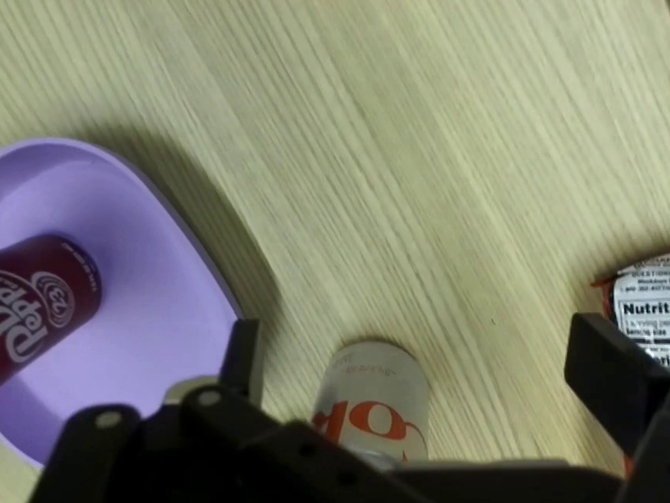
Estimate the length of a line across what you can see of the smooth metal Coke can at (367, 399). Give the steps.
True size: about 5.5 cm
Edges: (317, 398), (429, 402)
Apparent size = sqrt((429 - 317)^2 + (402 - 398)^2) = 112 px
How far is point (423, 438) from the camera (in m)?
0.250
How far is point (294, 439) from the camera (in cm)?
9.6
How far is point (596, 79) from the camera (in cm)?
24.1
